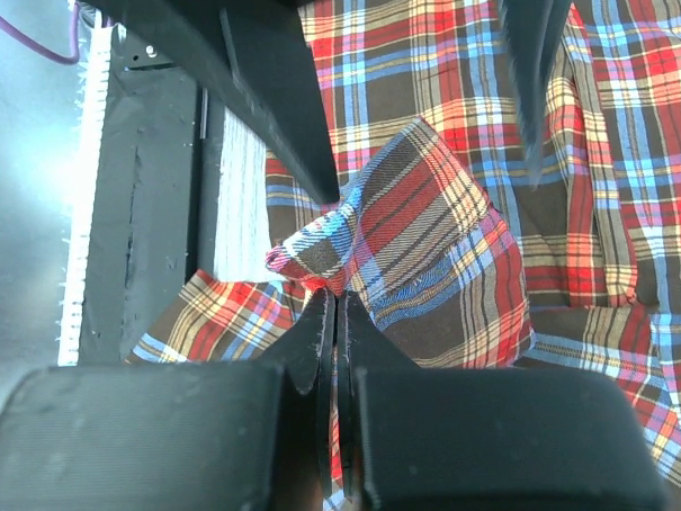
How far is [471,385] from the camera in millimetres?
34

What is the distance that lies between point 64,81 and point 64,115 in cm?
4.0

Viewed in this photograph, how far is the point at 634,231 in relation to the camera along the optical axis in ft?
1.017

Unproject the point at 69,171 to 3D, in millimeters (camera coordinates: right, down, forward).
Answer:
(-276, -85, 447)

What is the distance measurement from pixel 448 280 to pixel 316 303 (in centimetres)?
7.2

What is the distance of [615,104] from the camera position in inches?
13.03

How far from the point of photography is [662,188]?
315 mm

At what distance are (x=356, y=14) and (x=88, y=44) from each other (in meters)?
0.292

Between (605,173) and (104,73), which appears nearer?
(605,173)

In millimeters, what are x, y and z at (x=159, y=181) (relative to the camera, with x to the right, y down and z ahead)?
(-174, -71, 423)

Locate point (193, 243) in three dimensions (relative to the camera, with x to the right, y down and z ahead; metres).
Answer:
(-0.137, -0.011, 0.412)

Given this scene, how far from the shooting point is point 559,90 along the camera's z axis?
0.333 meters

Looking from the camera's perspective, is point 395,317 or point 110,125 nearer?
point 395,317

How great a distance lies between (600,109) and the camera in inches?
12.94

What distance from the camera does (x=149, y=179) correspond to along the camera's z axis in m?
0.425

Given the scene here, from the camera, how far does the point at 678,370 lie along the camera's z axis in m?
0.293

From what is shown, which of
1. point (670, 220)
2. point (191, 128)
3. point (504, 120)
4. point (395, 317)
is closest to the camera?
point (395, 317)

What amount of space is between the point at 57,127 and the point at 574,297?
51.6 centimetres

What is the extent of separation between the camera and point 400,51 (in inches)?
15.31

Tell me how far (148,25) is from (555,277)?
12.32 inches

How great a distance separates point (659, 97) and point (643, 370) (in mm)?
205

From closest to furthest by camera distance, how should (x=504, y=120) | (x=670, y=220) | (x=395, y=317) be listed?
(x=395, y=317) → (x=670, y=220) → (x=504, y=120)
